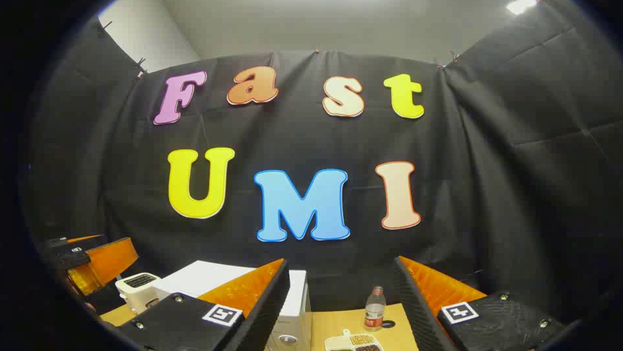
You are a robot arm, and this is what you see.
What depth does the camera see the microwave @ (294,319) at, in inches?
13.7
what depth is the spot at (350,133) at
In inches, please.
31.8
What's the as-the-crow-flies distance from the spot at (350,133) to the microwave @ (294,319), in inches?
29.3
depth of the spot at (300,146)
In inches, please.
31.1
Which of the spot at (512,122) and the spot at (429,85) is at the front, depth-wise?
spot at (512,122)
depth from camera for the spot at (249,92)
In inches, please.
30.9
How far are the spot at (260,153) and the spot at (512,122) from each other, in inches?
39.5
